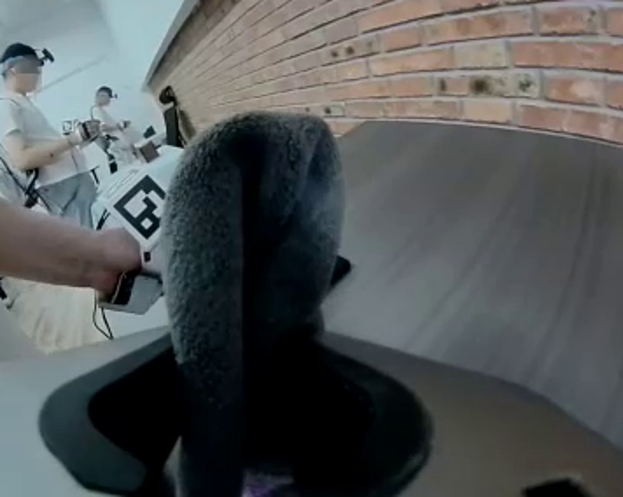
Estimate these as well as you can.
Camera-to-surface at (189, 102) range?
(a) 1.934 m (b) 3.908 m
(a) 1.934 m
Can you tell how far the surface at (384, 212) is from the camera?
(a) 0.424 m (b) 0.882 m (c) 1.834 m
(a) 0.424 m
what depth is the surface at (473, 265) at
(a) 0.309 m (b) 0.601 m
(a) 0.309 m
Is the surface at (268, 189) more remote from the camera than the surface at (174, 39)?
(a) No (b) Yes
(a) No
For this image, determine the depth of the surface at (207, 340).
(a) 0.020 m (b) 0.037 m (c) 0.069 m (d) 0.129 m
(c) 0.069 m
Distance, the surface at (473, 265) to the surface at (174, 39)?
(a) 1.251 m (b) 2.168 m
(b) 2.168 m
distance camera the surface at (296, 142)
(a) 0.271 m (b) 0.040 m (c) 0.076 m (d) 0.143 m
(c) 0.076 m
